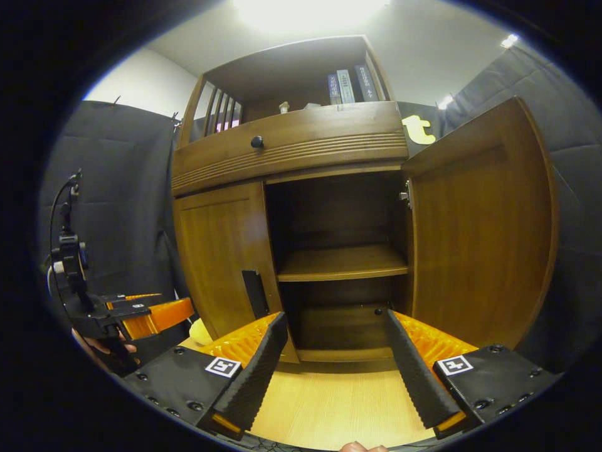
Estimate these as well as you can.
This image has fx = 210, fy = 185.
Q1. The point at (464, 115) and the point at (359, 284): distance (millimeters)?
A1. ~1256 mm

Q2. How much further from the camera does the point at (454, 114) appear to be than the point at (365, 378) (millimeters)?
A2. ~445 mm

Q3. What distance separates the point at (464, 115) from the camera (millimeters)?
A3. ~727 mm

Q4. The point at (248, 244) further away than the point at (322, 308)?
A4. no

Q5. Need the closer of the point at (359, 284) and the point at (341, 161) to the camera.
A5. the point at (341, 161)

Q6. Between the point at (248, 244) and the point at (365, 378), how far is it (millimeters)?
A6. ~505 mm

